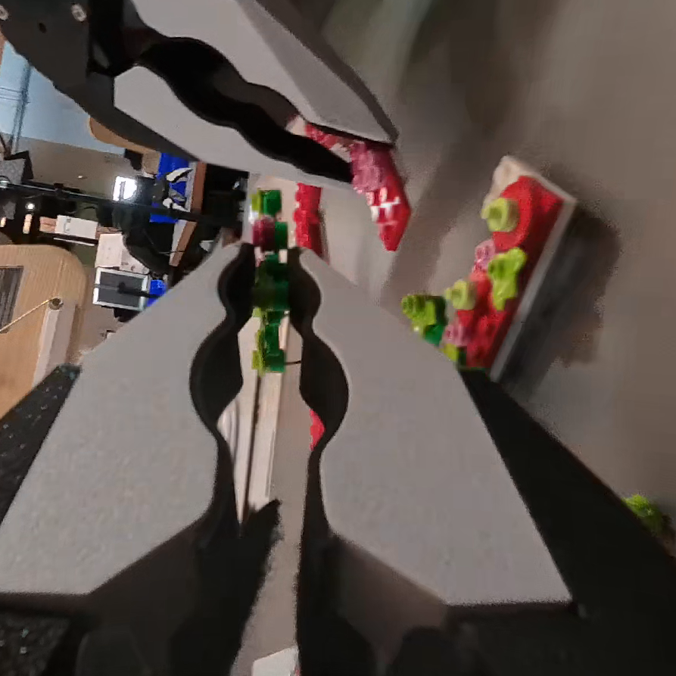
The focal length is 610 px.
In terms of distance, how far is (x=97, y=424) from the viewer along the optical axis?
0.08 metres

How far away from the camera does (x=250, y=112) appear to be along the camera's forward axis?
0.21 m

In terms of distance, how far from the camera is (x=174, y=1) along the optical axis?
0.18 m

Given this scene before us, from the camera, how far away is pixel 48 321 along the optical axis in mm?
479

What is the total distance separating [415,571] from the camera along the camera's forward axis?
6.9 centimetres

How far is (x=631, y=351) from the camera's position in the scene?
0.442ft

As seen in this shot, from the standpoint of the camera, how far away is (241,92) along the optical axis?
0.721 feet

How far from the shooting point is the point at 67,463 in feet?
0.25

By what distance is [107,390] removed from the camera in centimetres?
8.8
